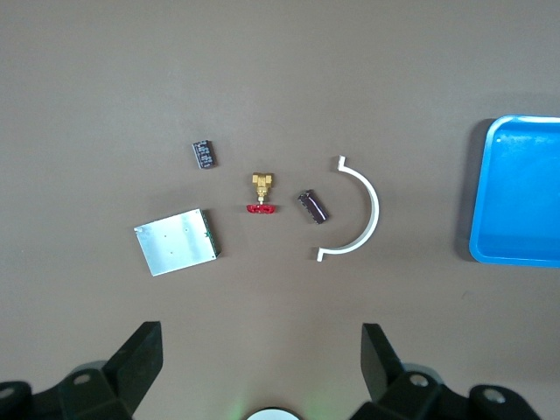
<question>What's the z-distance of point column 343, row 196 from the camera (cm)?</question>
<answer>Roughly 63.4 centimeters.</answer>
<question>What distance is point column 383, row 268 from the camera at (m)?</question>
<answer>Depth: 0.657 meters.</answer>
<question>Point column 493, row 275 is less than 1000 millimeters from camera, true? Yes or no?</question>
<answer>yes</answer>
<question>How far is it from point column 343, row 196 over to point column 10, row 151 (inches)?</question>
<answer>roughly 25.1 inches</answer>
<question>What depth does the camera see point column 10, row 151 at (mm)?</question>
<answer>About 640 millimeters from the camera.</answer>
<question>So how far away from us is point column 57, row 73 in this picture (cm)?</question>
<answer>61.1 centimeters from the camera.</answer>
